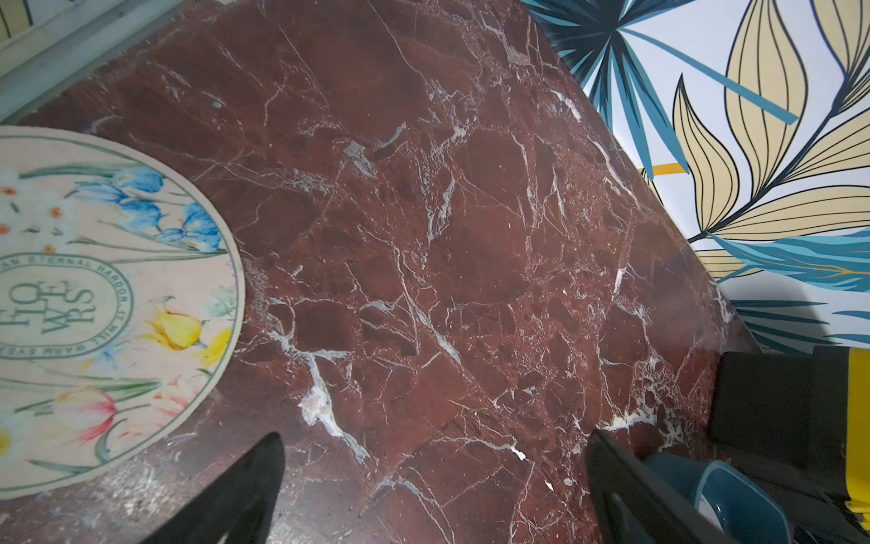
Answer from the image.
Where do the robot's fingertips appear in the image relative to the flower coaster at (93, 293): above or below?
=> In the image, the robot's fingertips are below the flower coaster at (93, 293).
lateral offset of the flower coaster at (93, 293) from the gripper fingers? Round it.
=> Something like 0.19 m left.
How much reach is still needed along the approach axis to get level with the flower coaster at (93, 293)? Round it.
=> Something like 0.08 m.
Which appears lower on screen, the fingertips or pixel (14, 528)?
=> Pixel (14, 528) is lower in the frame.
